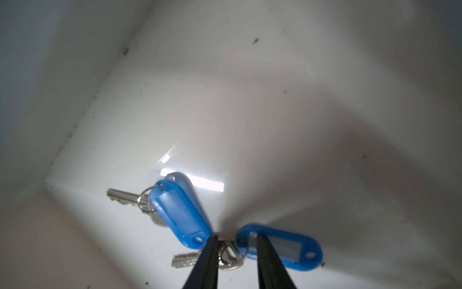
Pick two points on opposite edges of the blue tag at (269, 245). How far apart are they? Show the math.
Actual size ≈ 4.9 cm
Endpoints: (236, 237), (322, 258)
Size in the image = √((322 - 236)² + (258 - 237)²) = 89 px
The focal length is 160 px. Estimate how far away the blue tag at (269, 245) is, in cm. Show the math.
Distance = focal length × actual size / size in the image = 160 × 4.9 / 89 = 8.8 cm
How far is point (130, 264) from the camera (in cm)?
12.6
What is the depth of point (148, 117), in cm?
8.9
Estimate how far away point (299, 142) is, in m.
0.08
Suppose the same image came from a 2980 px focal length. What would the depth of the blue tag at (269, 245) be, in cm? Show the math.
Distance = focal length × actual size / size in the image = 2980 × 4.9 / 89 = 164.1 cm
